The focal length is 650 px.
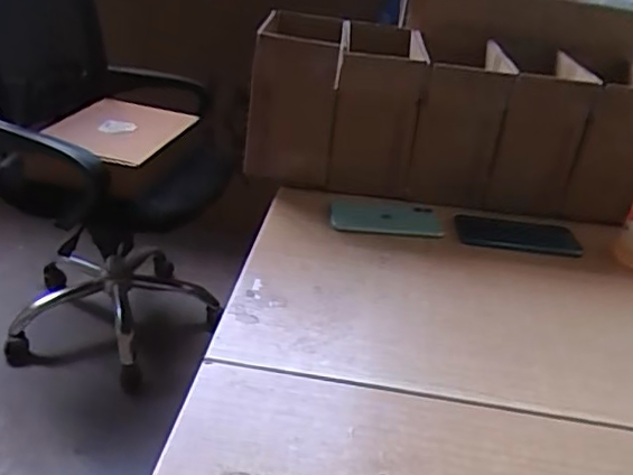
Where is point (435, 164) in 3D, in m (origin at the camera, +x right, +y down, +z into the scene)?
(0.160, -0.099, 0.875)

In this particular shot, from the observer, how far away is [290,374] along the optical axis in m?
0.583

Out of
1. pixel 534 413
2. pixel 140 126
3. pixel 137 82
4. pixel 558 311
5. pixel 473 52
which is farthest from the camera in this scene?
pixel 137 82

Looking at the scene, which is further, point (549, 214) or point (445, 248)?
point (549, 214)

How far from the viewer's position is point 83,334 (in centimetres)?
171.1

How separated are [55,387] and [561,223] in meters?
1.222

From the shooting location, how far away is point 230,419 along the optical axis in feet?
1.737

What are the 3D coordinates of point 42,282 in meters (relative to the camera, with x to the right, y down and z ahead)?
(-0.783, 0.130, 1.895)

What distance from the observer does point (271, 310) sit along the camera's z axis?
0.661 m

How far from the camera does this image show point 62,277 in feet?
6.098

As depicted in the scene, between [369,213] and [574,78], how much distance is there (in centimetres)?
32.6

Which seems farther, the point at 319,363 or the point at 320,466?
the point at 319,363

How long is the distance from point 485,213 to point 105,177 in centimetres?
75.5

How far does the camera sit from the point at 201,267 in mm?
1971

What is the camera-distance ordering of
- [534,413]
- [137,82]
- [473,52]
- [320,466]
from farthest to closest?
[137,82] → [473,52] → [534,413] → [320,466]

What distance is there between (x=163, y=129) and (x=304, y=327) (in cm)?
102.9

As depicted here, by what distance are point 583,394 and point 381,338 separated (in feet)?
0.631

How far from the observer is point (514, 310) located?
0.703 metres

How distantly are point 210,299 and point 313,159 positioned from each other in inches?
39.52

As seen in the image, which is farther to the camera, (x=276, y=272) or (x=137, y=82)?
(x=137, y=82)

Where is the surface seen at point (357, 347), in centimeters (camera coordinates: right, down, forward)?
(4.0, 10.6, 62.7)

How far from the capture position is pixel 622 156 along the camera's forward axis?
848 mm

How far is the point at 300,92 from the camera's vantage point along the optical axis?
88.1 cm
